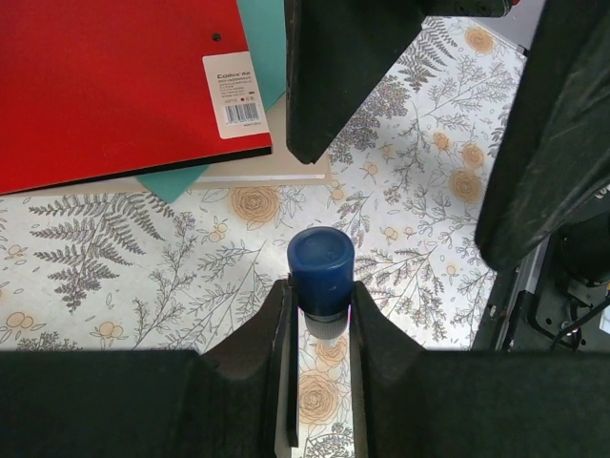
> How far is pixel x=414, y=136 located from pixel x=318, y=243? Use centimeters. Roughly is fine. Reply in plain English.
Just about 34 cm.
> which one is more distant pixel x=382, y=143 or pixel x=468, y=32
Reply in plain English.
Pixel x=468, y=32, I'd say.
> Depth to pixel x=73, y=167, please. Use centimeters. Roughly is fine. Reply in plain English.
I'd say 33 cm.
